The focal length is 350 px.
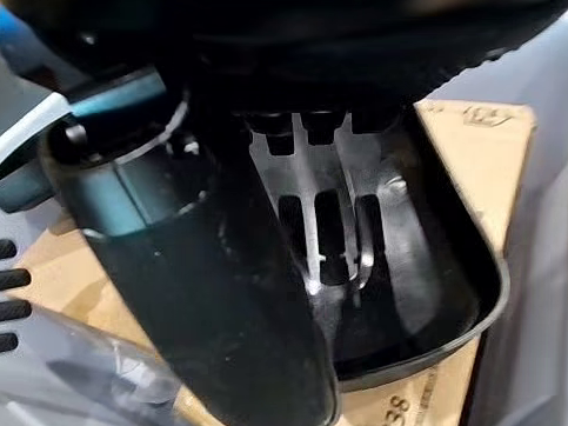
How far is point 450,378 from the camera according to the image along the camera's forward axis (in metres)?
0.159

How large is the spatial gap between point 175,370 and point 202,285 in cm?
2.1

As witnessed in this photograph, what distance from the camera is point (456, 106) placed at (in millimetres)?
274

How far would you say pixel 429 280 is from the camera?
0.163 m

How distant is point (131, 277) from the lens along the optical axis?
58mm

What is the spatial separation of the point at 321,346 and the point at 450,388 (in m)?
0.113

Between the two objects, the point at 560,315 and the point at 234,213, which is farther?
the point at 560,315

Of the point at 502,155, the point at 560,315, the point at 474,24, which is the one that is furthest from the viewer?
the point at 502,155

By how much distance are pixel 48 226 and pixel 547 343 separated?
1.508 feet

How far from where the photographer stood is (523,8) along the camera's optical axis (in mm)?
49

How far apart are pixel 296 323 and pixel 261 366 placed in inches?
0.44

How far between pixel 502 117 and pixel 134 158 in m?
0.275

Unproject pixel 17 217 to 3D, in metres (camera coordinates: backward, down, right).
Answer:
(-0.402, 0.005, -0.299)

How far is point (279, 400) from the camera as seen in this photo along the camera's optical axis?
7.4cm

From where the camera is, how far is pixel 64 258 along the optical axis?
0.364 m

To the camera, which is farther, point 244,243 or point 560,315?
point 560,315

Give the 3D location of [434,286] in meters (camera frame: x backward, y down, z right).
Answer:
(-0.161, 0.034, 0.069)

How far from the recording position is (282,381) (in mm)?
72

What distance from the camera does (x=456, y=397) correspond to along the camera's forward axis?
6.11 inches

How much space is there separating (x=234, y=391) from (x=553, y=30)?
29.5cm

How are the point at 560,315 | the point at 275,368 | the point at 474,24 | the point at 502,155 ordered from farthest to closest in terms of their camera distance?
1. the point at 502,155
2. the point at 560,315
3. the point at 275,368
4. the point at 474,24

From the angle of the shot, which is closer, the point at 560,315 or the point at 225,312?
the point at 225,312

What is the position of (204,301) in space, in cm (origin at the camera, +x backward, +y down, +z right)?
(-6.1, 1.5, -1.4)
